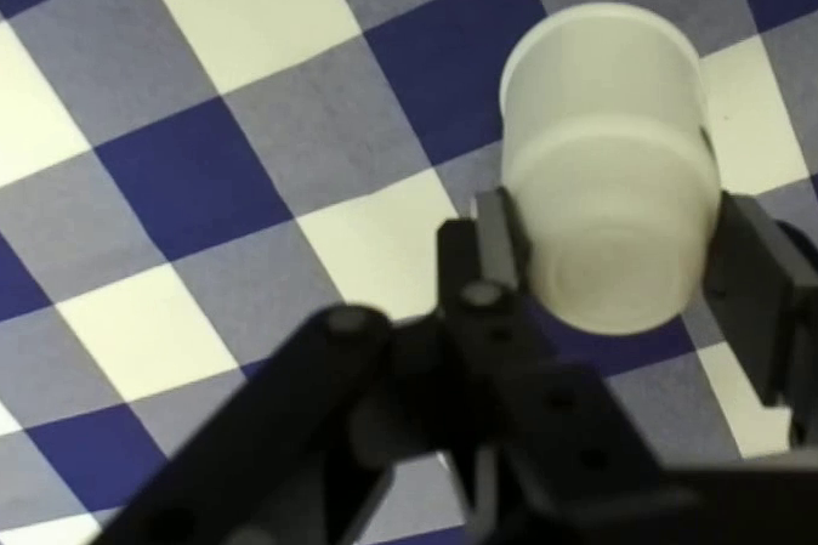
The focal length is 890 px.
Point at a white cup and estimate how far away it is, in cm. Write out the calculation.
Pixel: (609, 176)
Edges: (505, 186), (710, 151)
Span in the image = √((710 − 505)² + (186 − 151)²) = 208 px
True span ≈ 3.7 cm
Distance from the camera = focal length × true span ÷ span in the image = 890 × 3.7 ÷ 208 = 15.8 cm
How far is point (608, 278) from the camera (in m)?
0.148
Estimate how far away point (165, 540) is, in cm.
8.3
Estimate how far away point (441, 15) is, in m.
0.222
